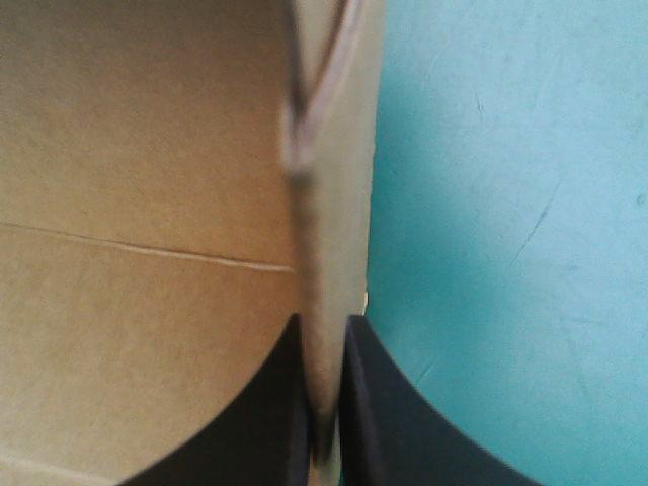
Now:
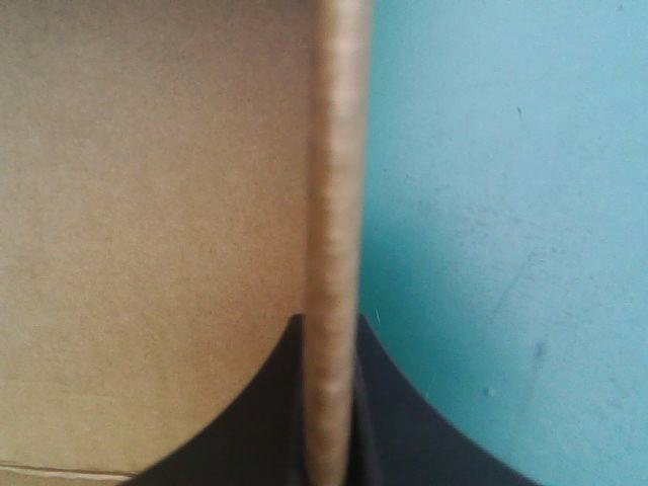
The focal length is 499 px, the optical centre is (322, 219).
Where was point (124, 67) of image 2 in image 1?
out of view
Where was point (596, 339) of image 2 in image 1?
out of view
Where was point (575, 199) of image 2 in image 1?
out of view
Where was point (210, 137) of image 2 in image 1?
out of view
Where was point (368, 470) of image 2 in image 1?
on the gripper
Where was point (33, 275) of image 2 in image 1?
out of view
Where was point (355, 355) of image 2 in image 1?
on the gripper
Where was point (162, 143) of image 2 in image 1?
out of view
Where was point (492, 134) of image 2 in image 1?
out of view
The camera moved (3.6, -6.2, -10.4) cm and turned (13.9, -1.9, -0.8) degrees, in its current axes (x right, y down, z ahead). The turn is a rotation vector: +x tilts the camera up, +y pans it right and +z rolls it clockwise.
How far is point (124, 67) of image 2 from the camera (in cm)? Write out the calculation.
In image 1: out of view, so can't triangulate
Depth ≈ 16.0 cm
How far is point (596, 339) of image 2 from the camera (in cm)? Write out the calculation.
In image 1: out of view, so can't triangulate
Depth ≈ 28.5 cm
